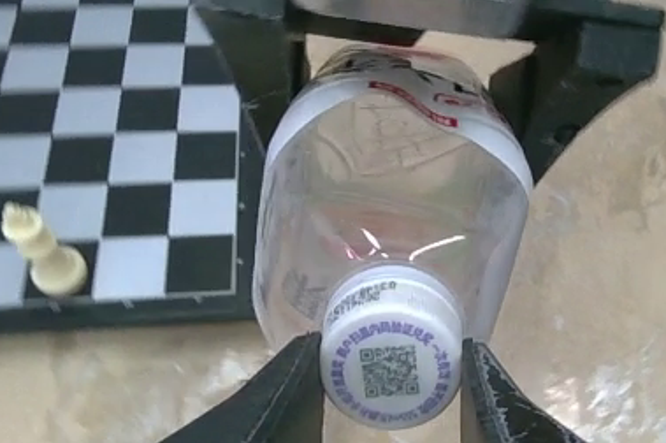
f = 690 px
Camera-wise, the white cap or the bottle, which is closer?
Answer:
The white cap
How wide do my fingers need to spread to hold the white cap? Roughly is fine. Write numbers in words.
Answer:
Twenty-seven millimetres
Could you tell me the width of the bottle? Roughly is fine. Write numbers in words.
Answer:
Sixty-nine millimetres
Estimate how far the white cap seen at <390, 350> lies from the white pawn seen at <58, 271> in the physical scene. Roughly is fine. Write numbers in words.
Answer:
Two hundred seventy-one millimetres
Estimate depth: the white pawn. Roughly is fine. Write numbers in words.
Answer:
Three hundred thirty-nine millimetres
